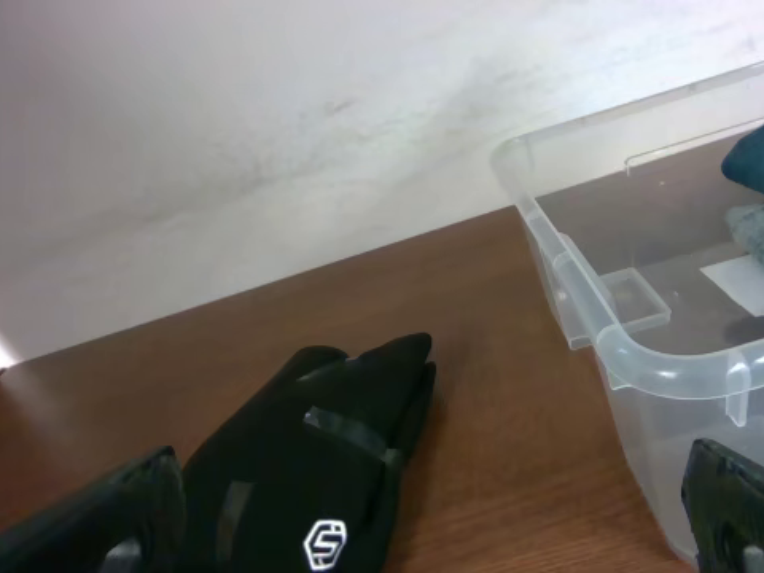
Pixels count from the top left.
Operator: Tell me whether the white logo @ [328, 534] is left or right of the end effector.
Robot: left
Operator: how far ahead along the gripper direction is the white logo @ [328, 534]
(in mm) Leave out the unit.
Robot: 100
Operator: For the hand to aim right at the white logo @ [328, 534], up or down according to its camera?
Robot: down
